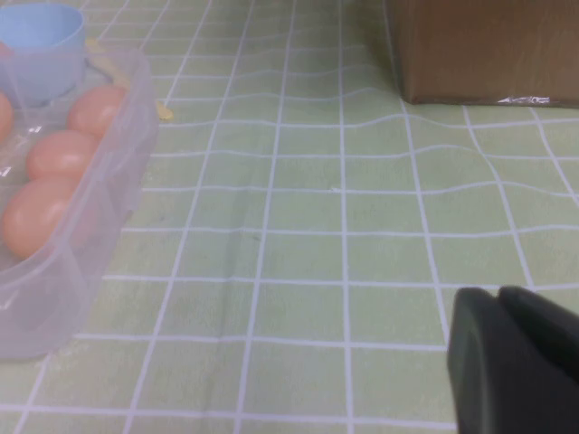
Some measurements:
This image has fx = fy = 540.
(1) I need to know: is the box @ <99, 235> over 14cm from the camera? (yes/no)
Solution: yes
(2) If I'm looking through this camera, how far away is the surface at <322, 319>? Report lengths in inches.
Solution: 10.7in
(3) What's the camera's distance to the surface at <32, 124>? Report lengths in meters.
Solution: 0.404m
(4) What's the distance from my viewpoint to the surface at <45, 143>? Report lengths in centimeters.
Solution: 32.9cm
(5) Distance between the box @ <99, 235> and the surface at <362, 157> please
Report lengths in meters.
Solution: 0.177m
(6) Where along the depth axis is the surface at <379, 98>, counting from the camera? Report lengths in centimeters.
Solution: 42.4cm
